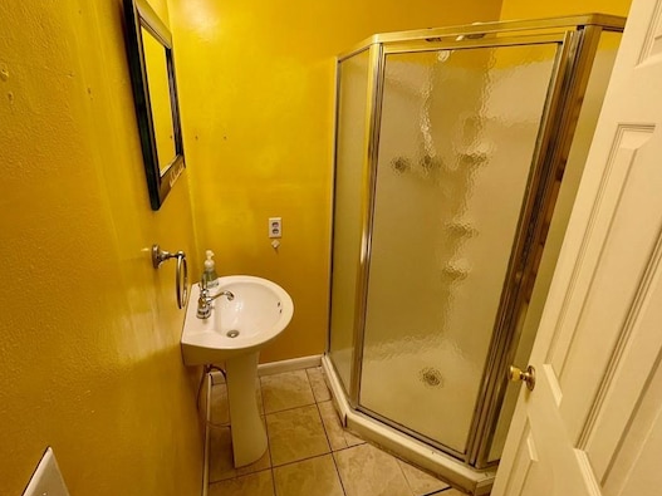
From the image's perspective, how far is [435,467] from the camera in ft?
5.14

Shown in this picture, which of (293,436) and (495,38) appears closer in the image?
(495,38)

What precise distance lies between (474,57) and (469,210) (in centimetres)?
56

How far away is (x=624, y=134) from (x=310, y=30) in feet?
4.44

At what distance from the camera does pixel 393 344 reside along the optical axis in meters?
1.64

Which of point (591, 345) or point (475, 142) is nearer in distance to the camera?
point (591, 345)

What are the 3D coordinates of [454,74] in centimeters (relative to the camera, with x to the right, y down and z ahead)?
(46, -65, 118)

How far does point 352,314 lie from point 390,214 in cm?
59

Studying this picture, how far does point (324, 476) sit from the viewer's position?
1.55 m

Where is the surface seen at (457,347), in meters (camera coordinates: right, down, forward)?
(0.56, 0.43, 1.47)

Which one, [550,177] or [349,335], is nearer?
[550,177]

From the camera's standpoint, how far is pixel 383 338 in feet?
5.42

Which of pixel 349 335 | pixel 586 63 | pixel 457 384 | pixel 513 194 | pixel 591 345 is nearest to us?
pixel 591 345

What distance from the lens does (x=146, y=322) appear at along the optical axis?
75 cm

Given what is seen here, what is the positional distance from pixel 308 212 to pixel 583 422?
141 centimetres

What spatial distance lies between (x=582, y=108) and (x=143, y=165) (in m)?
1.25

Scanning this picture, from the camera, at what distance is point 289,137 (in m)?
1.59

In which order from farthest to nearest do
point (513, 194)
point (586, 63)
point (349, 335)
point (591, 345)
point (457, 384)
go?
point (349, 335), point (457, 384), point (513, 194), point (586, 63), point (591, 345)

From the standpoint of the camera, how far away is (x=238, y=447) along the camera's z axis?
4.99 feet

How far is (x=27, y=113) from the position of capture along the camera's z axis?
1.07 feet

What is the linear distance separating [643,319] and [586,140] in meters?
0.75

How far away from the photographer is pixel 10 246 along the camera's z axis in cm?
30

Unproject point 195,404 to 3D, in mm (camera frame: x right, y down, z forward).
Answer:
(-584, 667, 1402)
